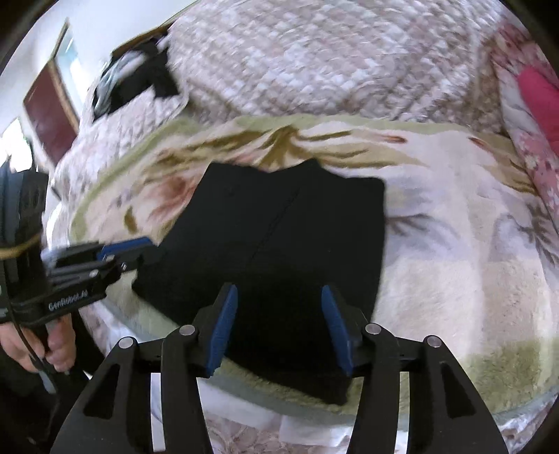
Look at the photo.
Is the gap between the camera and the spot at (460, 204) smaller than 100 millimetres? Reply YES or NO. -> NO.
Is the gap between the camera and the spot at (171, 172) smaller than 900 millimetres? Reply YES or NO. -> YES.
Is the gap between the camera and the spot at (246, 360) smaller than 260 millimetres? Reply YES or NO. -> YES.
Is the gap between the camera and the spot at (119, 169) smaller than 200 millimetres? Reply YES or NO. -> NO.
